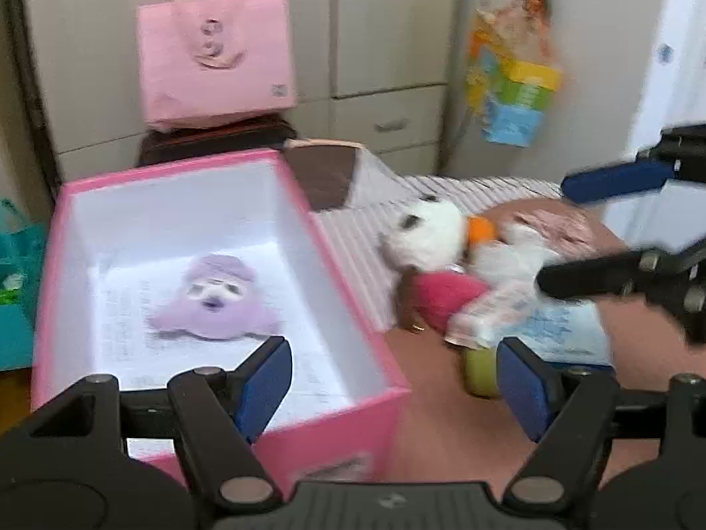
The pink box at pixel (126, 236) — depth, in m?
It's 0.43 meters away.

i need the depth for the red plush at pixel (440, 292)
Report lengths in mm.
Roughly 423 millimeters.

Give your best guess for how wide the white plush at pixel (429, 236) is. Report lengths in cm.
I'd estimate 7 centimeters.

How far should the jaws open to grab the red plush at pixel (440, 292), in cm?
Just about 5 centimeters.

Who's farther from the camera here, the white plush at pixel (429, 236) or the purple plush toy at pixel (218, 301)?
The white plush is the farther one.

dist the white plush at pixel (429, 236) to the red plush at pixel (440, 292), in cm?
Straight line: 6 centimeters.

